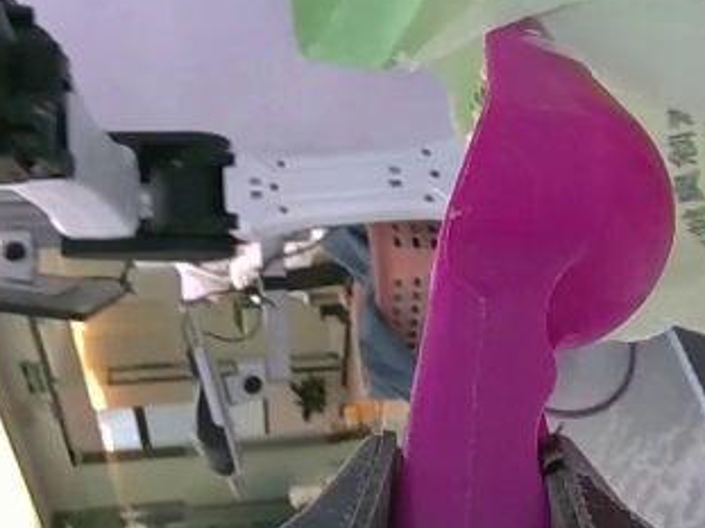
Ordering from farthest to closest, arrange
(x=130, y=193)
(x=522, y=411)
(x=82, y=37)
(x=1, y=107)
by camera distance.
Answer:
1. (x=82, y=37)
2. (x=130, y=193)
3. (x=1, y=107)
4. (x=522, y=411)

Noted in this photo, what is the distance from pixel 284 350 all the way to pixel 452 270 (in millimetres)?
938

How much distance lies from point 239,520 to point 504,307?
5.499m

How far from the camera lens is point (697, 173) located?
176mm

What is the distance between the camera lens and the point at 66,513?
209.20 inches

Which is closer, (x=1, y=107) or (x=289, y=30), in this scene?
(x=1, y=107)

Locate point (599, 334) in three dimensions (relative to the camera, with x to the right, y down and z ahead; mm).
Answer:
(48, 14, 169)

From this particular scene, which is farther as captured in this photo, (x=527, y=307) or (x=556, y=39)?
(x=556, y=39)

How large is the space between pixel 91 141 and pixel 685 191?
43.1 cm

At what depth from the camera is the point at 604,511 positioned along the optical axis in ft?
0.335

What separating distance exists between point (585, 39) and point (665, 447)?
0.574 meters

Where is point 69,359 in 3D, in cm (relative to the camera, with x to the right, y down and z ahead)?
(-164.1, 57.1, 543.5)

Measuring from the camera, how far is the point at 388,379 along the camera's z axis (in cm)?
111.4

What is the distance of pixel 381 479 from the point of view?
4.69 inches

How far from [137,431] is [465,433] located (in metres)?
5.475

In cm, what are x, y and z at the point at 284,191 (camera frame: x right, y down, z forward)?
(-4.7, -5.1, 65.9)

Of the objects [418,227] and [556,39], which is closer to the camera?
[556,39]

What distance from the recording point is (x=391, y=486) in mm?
120

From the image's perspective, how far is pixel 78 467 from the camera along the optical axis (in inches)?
212.19

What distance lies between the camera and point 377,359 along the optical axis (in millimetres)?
1105

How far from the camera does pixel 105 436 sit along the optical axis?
5331mm

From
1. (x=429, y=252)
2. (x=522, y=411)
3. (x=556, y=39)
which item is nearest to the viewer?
(x=522, y=411)
